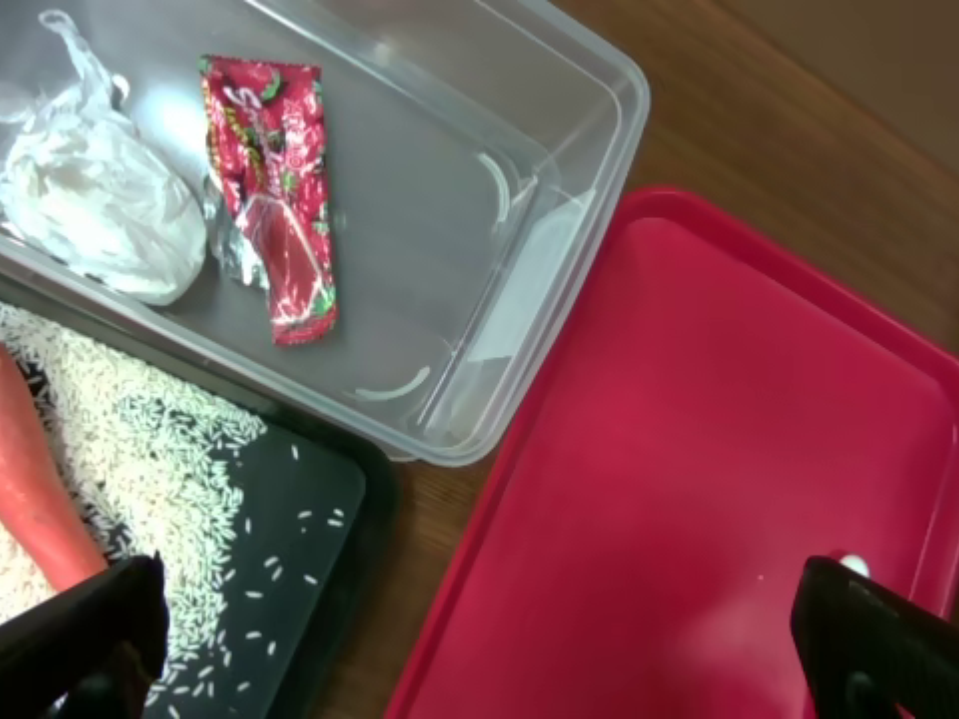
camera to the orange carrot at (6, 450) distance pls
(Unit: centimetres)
The orange carrot at (6, 450) has a depth from the camera of 25.4 cm.
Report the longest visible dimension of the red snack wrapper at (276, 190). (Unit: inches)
The span of the red snack wrapper at (276, 190) along its longest direction is 5.4 in.
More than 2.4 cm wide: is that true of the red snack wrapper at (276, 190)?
yes
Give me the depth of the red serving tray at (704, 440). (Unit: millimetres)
The red serving tray at (704, 440) lies at roughly 373 mm from the camera.
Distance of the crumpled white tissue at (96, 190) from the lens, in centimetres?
Relative to the camera, the crumpled white tissue at (96, 190) sits at a depth of 26.0 cm.
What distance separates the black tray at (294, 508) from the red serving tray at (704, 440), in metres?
The distance from the black tray at (294, 508) to the red serving tray at (704, 440) is 0.227 m.
